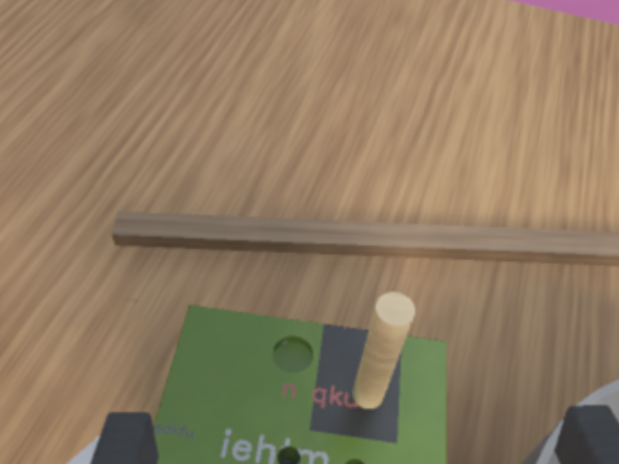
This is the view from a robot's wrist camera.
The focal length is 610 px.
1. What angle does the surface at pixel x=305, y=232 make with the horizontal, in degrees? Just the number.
0
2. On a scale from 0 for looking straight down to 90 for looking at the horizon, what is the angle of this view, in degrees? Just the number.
39
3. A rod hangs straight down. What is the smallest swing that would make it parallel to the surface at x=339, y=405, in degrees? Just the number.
90
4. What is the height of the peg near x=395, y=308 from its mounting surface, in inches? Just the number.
2
